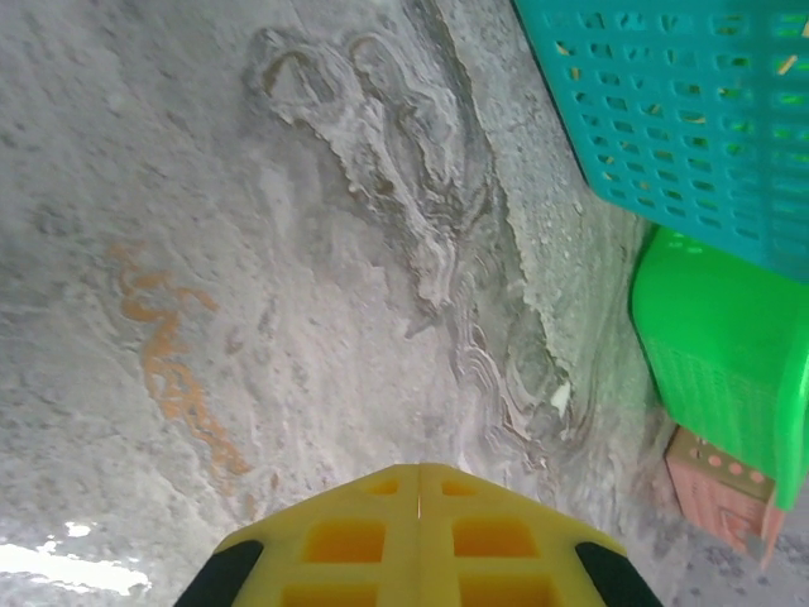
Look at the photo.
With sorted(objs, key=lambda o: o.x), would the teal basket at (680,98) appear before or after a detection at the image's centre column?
after
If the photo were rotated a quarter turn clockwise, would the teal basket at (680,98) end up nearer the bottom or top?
bottom
